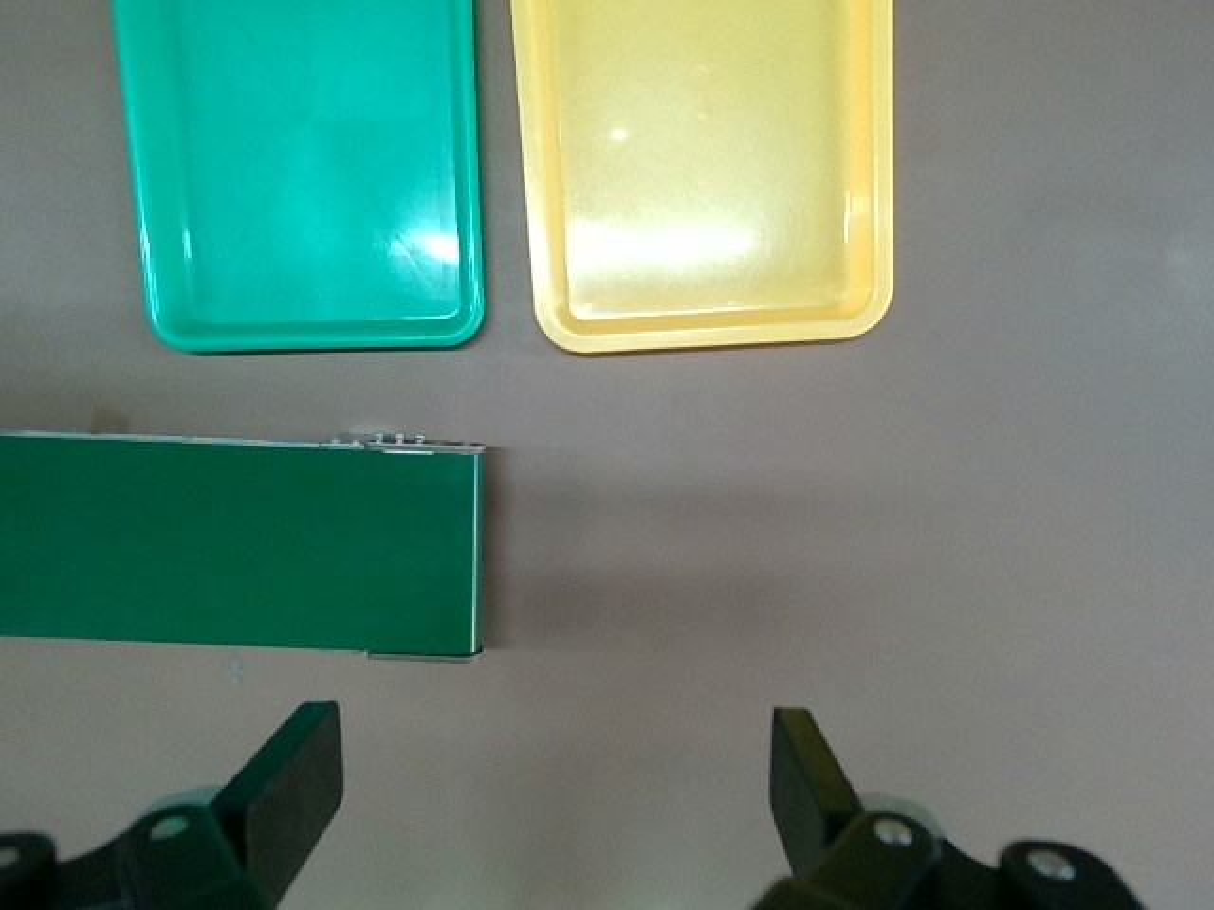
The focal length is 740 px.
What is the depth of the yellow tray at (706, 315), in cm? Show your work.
Actual span: about 26.8 cm
Opposite edges: (524, 177), (892, 173)
Span in the image = sqrt((892 - 524)^2 + (177 - 173)^2) = 368 px
Distance = focal length * actual span / span in the image = 740 * 26.8 / 368 = 53.9 cm
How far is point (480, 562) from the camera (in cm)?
53.6
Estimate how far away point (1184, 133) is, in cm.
54.3
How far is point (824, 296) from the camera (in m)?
0.564
